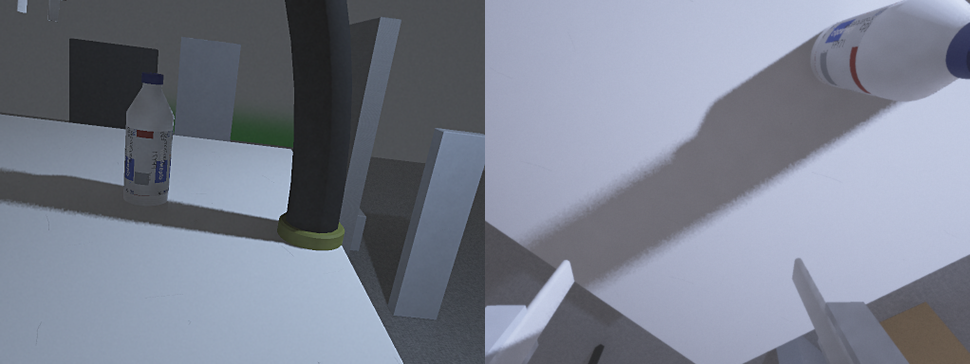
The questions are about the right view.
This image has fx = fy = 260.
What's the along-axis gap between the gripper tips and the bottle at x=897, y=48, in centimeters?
7.9
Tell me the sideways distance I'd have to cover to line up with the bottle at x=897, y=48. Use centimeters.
right by 13.2
